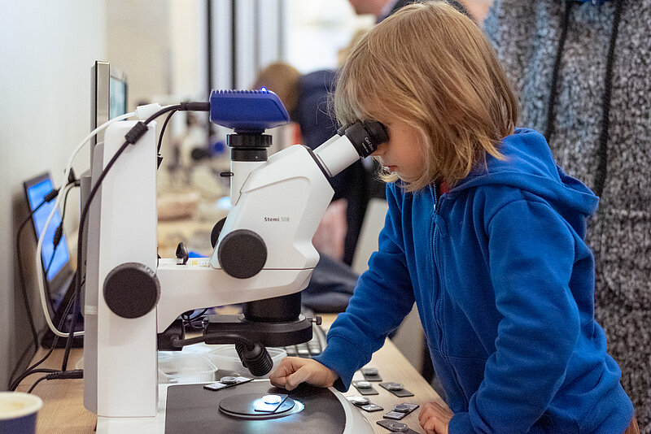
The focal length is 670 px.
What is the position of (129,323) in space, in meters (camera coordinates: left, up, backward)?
(0.22, -0.12, -0.76)

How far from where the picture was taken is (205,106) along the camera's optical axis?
76cm

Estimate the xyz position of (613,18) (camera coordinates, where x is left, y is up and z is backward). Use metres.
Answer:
(-0.59, 0.41, -1.36)

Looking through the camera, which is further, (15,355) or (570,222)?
(15,355)

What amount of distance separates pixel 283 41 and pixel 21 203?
400 centimetres

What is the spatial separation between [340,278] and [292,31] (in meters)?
3.81

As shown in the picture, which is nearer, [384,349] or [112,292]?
[112,292]

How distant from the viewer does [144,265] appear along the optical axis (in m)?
0.75

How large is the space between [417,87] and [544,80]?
742mm

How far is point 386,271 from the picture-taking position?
3.40 ft

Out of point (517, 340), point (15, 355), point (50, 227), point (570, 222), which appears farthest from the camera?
point (50, 227)

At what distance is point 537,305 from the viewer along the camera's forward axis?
0.71 metres

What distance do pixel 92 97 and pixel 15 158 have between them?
0.29 meters

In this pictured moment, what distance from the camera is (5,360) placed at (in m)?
1.13

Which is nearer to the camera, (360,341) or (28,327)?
(360,341)

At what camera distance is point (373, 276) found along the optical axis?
3.41 feet

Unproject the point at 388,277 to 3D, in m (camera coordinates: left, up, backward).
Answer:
(-0.10, -0.09, -1.03)

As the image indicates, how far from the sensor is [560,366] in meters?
0.71

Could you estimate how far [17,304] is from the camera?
1.25m

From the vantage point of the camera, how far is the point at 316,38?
17.1 feet

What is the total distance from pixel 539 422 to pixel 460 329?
0.15m

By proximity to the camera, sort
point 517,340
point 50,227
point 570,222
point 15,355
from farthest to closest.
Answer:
point 50,227, point 15,355, point 570,222, point 517,340

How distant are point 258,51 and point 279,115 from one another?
440 centimetres
